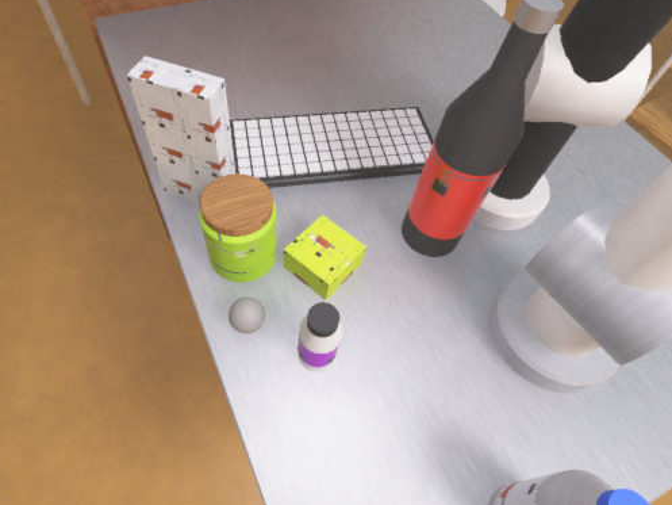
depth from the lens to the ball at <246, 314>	0.46 m
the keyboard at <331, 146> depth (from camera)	0.64 m
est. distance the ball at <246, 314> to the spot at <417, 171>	0.33 m
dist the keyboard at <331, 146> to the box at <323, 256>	0.20 m
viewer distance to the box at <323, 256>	0.51 m
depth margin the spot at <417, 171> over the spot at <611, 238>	0.26 m
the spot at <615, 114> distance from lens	0.46 m
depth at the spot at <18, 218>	1.34 m
